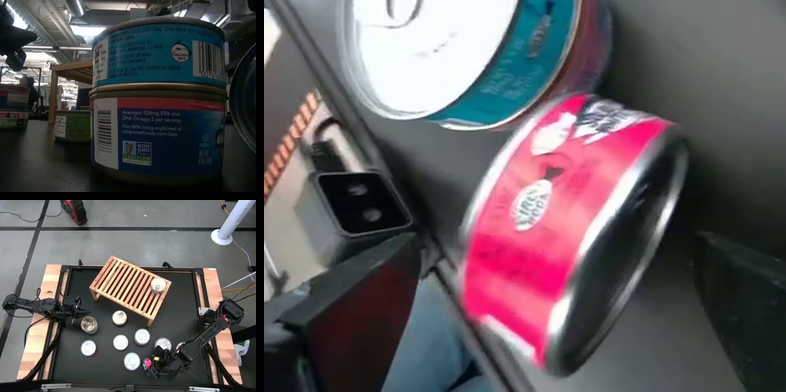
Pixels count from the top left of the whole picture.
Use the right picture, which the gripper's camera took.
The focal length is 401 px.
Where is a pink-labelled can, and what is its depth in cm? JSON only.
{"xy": [563, 237], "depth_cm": 9.2}
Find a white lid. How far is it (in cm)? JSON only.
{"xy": [461, 34], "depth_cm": 11.9}
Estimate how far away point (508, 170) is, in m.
0.099
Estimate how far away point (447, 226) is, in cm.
22.7
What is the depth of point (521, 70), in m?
0.125
